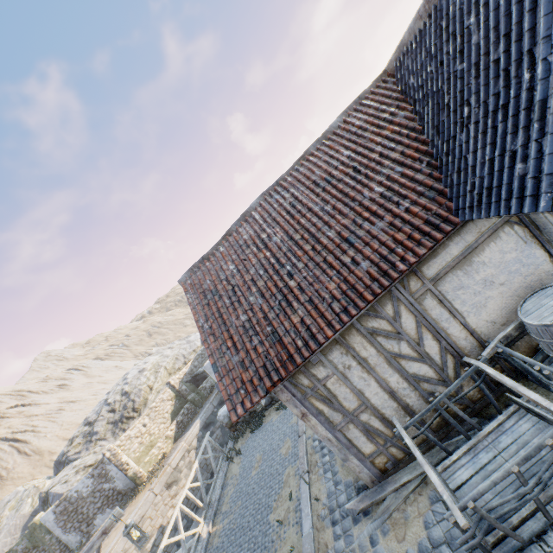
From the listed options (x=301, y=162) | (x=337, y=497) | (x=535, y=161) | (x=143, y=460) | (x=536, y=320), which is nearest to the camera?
(x=535, y=161)

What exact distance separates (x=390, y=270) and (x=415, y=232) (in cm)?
82

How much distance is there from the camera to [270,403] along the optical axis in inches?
471

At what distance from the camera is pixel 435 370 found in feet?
16.4

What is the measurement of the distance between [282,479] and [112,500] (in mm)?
16741

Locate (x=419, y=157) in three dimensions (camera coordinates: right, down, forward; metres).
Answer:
(2.78, -2.31, 5.37)

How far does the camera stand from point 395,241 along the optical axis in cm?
498

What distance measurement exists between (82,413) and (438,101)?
67.1 m

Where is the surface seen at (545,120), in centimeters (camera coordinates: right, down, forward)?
(288, -167, 296)

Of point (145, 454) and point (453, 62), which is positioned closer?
point (453, 62)

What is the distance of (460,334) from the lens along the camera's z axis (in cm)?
493

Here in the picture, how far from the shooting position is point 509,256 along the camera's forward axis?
469 cm

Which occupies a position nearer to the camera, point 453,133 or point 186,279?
point 453,133

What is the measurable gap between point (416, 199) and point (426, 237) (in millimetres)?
816

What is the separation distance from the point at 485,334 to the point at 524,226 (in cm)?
193

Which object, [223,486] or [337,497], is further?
[223,486]

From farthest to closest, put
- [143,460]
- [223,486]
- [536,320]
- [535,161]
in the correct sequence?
[143,460]
[223,486]
[536,320]
[535,161]

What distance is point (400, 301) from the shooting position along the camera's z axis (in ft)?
16.1

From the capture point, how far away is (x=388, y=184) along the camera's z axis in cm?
550

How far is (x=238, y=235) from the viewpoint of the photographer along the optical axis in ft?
24.6

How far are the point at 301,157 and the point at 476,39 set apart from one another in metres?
4.04

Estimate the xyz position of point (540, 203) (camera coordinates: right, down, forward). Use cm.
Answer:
(294, -81, 308)

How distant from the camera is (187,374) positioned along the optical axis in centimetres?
2391
